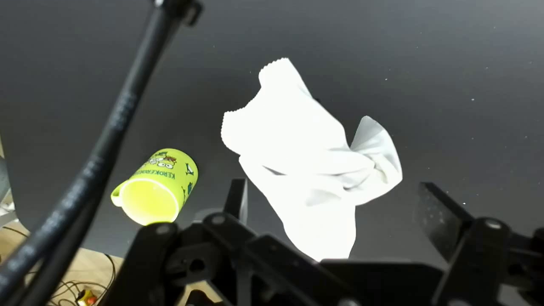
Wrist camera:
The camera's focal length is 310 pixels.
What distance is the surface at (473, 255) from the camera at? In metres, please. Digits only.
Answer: 0.090
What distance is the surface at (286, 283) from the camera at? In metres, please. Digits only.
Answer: 0.078
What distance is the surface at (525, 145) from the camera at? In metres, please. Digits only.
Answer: 0.454
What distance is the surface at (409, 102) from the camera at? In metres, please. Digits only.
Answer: 0.441
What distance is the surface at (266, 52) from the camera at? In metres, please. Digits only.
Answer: 0.429
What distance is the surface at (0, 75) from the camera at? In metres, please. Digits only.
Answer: 0.486
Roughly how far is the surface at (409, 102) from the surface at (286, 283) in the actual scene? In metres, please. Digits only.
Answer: 0.422
